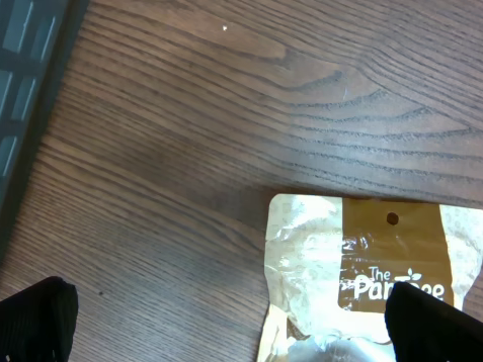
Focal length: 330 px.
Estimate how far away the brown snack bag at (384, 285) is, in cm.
20.5
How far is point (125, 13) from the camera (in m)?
0.227
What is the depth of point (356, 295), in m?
0.190
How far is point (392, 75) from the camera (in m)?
0.217
